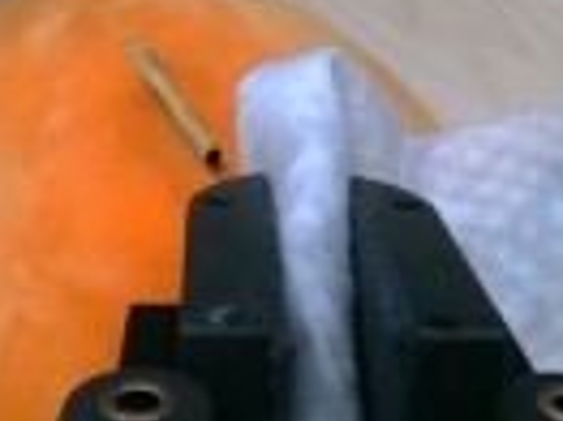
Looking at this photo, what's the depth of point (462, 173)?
Looking through the camera, point (462, 173) is about 13.2 centimeters away.
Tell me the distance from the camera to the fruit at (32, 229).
The fruit at (32, 229) lies at roughly 11.1 centimeters from the camera.
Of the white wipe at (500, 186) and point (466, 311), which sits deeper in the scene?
Of the white wipe at (500, 186) and point (466, 311), the one sitting further away is the white wipe at (500, 186).
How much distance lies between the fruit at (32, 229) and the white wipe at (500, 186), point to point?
The distance separating the fruit at (32, 229) and the white wipe at (500, 186) is roughly 6.3 centimeters.
